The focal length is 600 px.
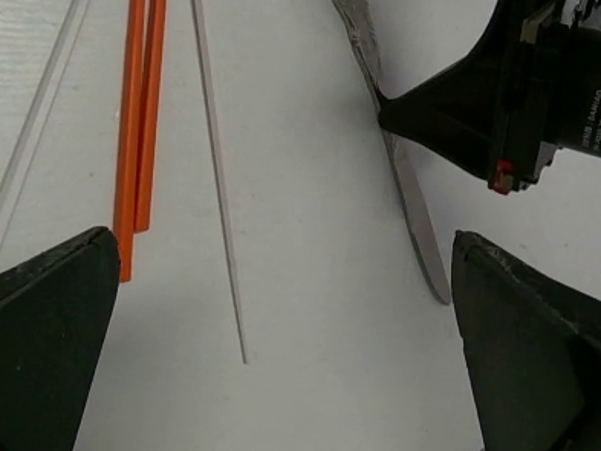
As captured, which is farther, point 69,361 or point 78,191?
point 78,191

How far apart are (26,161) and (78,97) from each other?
32mm

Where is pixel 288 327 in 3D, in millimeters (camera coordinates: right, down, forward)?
(-6, 53, 319)

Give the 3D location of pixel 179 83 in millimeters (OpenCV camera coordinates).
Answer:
(-54, -63, 263)

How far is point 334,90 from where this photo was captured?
0.330 meters

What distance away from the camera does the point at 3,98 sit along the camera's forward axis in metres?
0.214

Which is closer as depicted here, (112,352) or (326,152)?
(112,352)

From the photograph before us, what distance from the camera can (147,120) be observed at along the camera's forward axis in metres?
0.250

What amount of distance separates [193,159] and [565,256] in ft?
1.351

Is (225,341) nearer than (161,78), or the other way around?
(161,78)

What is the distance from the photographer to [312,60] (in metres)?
0.318

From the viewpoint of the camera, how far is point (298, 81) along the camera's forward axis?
312mm

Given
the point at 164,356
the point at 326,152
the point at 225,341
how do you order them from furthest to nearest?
the point at 326,152, the point at 225,341, the point at 164,356

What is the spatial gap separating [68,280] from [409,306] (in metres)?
0.297

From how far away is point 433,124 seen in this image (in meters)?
0.327

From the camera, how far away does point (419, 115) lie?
329 mm

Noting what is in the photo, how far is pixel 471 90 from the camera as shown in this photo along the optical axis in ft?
0.977

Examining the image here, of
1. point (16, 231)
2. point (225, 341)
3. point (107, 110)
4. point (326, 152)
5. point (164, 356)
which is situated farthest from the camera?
point (326, 152)

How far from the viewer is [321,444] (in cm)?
34.3

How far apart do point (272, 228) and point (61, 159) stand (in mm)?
113

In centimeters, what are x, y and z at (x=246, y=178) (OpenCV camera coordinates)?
(-2.6, -2.3, 29.3)

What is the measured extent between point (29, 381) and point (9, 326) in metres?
0.013

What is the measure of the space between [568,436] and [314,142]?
9.86 inches
